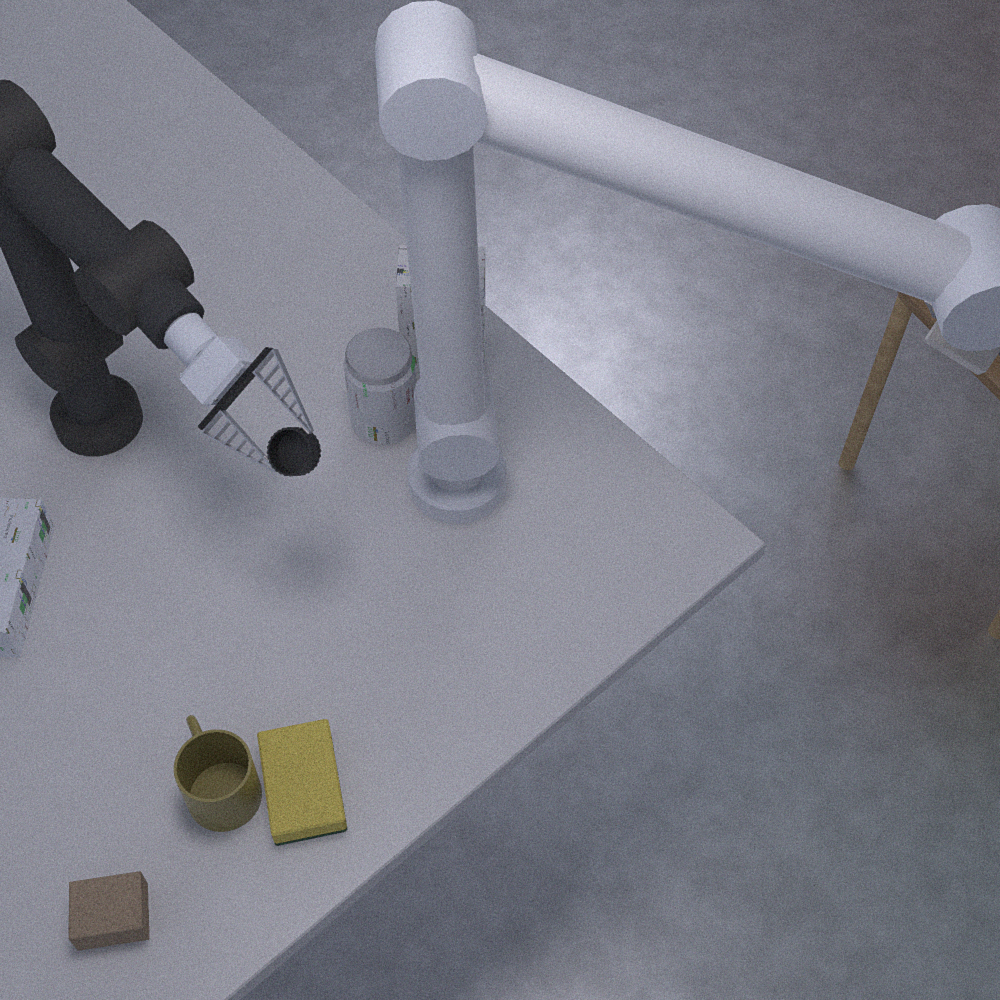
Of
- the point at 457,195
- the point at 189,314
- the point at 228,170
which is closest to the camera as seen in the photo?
the point at 457,195

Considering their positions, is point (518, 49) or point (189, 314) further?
point (518, 49)

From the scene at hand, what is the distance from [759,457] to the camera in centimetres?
249.7

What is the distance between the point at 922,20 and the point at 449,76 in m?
2.336

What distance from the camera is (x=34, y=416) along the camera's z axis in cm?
172.5

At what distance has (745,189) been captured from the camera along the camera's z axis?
1.197 metres

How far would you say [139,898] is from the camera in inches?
53.87

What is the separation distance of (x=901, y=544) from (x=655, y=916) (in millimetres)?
764

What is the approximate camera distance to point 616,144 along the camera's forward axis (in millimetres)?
1179

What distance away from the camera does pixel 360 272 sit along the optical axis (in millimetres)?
1856

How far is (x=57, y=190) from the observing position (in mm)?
1355

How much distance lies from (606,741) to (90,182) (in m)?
1.094

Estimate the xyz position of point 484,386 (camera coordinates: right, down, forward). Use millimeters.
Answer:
(-17, -123, 1575)

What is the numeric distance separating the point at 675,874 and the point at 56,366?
1.133 m

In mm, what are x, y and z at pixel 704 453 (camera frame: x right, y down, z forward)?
(352, -80, 2500)

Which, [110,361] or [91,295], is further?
[110,361]

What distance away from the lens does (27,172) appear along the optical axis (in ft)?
4.409
